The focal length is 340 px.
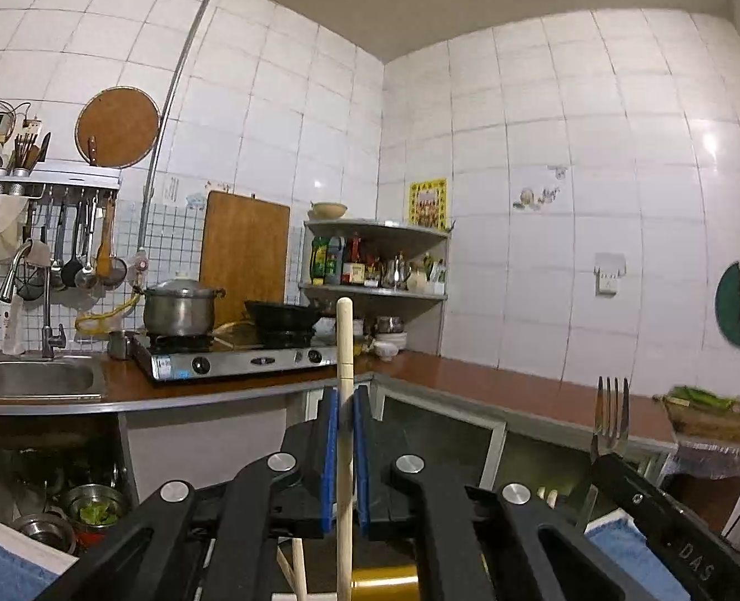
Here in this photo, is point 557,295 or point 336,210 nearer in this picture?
point 557,295

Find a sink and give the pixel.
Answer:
(27,378)

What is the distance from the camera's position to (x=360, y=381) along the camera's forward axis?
1272 millimetres

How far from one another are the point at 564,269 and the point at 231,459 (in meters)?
1.52

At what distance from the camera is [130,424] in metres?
0.69

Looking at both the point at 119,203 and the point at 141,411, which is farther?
the point at 119,203

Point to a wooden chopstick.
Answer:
[345,459]

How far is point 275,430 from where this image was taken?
1.07m

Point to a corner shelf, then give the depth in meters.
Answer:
(374, 291), 1.607 meters

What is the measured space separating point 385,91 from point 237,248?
1.58 m

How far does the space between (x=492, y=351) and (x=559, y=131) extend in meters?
1.15

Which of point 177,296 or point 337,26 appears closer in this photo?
point 177,296

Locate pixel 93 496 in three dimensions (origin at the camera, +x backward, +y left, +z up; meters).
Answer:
(-0.689, 0.875, -0.629)

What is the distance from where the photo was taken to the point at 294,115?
5.306ft

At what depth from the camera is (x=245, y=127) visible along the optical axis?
142.0cm

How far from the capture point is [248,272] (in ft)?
4.88

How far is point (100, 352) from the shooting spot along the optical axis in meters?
1.00

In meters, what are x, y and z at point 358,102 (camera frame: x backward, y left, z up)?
(-1.950, 0.054, 1.274)

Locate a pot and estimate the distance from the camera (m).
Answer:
[180,309], 0.927 m

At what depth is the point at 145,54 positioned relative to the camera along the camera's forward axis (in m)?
0.97

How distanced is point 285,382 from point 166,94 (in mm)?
1314
